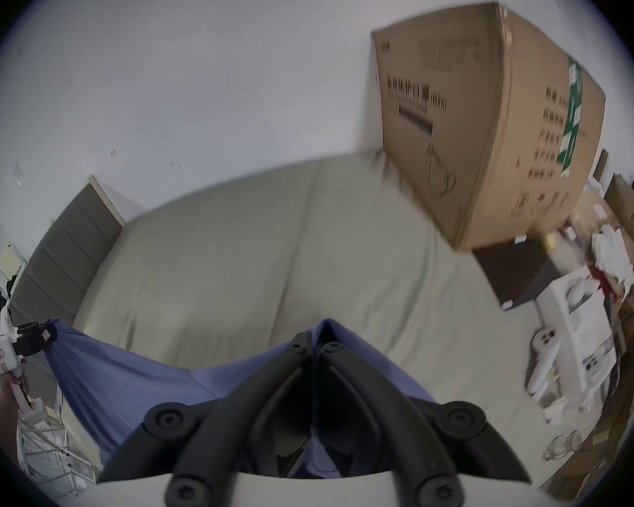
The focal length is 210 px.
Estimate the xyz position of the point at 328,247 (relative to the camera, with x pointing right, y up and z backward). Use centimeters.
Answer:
(2.7, 1.5, -48.4)

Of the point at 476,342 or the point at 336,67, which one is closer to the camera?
the point at 476,342

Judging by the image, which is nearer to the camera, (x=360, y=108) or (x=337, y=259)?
(x=337, y=259)

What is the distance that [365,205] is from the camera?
1.834 ft

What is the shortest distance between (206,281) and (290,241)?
24.1 cm

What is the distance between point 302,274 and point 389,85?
2.224 ft

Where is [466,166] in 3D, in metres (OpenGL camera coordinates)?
(0.289, 0.164, -0.312)

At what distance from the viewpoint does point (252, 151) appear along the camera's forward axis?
78.6 cm

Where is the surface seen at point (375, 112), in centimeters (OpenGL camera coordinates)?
(23.8, 56.1, -69.2)

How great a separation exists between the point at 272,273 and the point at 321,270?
0.361 ft

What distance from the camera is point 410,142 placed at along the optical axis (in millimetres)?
534

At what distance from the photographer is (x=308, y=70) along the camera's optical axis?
21.91 inches

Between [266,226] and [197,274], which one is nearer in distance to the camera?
[197,274]

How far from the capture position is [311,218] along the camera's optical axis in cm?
55.9

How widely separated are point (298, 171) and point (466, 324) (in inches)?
28.80

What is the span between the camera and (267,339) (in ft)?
1.187

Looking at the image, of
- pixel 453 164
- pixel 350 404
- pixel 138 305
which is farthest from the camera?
pixel 138 305

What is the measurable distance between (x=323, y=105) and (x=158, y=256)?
2.696 ft

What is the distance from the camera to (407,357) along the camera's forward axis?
30.1 centimetres

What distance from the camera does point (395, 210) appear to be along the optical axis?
529mm

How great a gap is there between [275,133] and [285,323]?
2.361 feet

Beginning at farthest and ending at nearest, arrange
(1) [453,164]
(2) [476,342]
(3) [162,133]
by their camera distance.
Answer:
(3) [162,133] > (1) [453,164] > (2) [476,342]

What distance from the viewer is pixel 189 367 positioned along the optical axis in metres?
0.336
